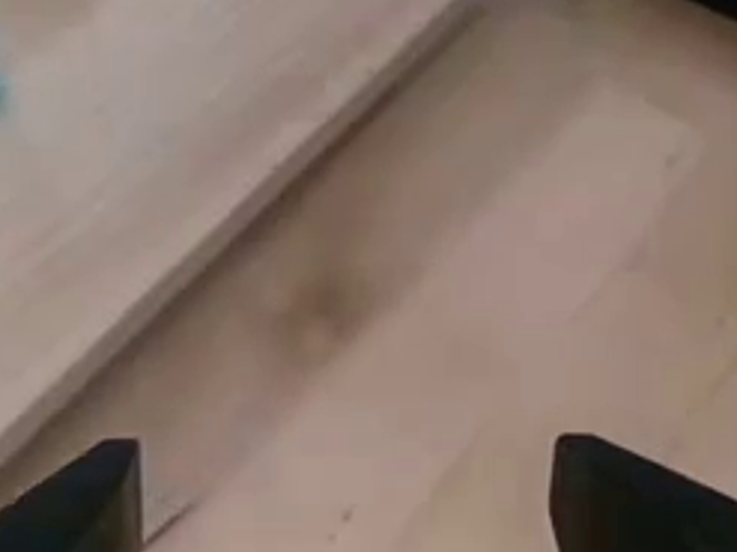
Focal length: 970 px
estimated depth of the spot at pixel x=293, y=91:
30 cm
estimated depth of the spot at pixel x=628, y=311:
31 cm
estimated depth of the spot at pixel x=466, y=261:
32 cm
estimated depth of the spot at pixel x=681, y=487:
9 cm
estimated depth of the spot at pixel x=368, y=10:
32 cm
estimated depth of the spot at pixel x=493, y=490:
28 cm
